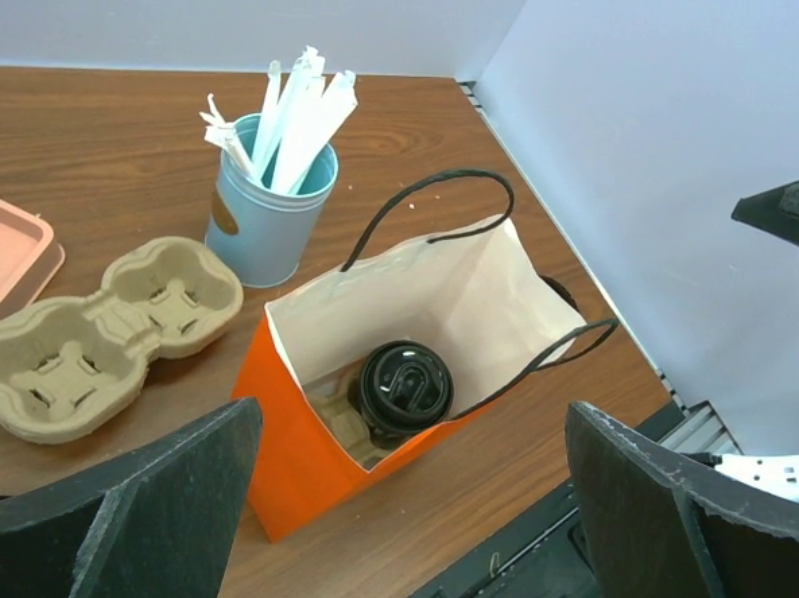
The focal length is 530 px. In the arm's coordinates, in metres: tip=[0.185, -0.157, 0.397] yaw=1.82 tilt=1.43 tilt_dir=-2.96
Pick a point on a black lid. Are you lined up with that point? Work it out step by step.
Black lid: pixel (406, 381)
Spot straight below the gripper: (228, 578)
Error right in the image ~ 0.108 m
Error up in the image ~ 0.157 m
Image right, in the arm's axes = (cos(yaw), sin(yaw)) = (cos(1.82), sin(1.82)) = (-0.247, 0.969)
Image up, in the arm's axes = (-sin(yaw), cos(yaw)) = (-0.969, -0.247)
Move = error right * image right + error up * image up = 0.108 * (-0.247, 0.969) + 0.157 * (-0.969, -0.247) = (-0.179, 0.066) m
Goal = tip + move = (0.185, -0.157) + (-0.179, 0.066) = (0.006, -0.091) m
Length of the move = sqrt((-0.179)**2 + 0.066**2) = 0.191 m
Lined up (within 0.02 m)? 0.191 >= 0.02, so no
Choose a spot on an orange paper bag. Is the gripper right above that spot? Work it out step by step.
Orange paper bag: pixel (462, 292)
Spot straight below the gripper: (228, 578)
Error right in the image ~ 0.132 m
Error up in the image ~ 0.220 m
Image right, in the arm's axes = (cos(yaw), sin(yaw)) = (cos(1.82), sin(1.82)) = (-0.247, 0.969)
Image up, in the arm's axes = (-sin(yaw), cos(yaw)) = (-0.969, -0.247)
Move = error right * image right + error up * image up = 0.132 * (-0.247, 0.969) + 0.220 * (-0.969, -0.247) = (-0.246, 0.074) m
Goal = tip + move = (0.185, -0.157) + (-0.246, 0.074) = (-0.061, -0.083) m
Length of the move = sqrt((-0.246)**2 + 0.074**2) = 0.257 m
Lined up (within 0.02 m)? 0.257 >= 0.02, so no
